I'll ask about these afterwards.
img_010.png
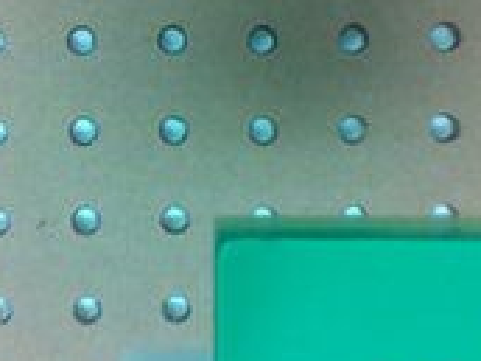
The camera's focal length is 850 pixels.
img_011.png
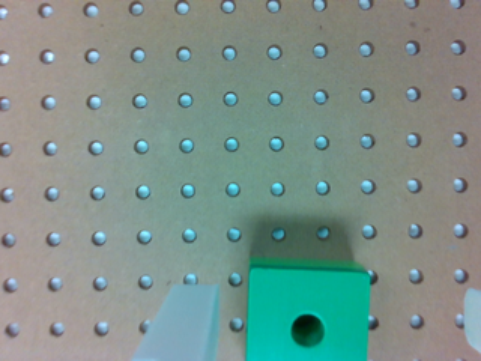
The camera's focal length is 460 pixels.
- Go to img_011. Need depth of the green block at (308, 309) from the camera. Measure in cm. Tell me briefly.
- The camera is 22.8 centimeters from the green block at (308, 309).
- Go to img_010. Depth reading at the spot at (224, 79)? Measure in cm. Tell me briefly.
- It's about 23.8 centimeters away.
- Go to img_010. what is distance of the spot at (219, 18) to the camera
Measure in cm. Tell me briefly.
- Close to 23.7 centimeters.
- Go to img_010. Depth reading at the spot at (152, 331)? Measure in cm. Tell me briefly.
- Maybe 24.4 centimeters.
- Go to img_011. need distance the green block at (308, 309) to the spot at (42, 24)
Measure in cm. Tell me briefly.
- Best guess: 20.9 centimeters.
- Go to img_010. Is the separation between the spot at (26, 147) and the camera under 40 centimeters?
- yes
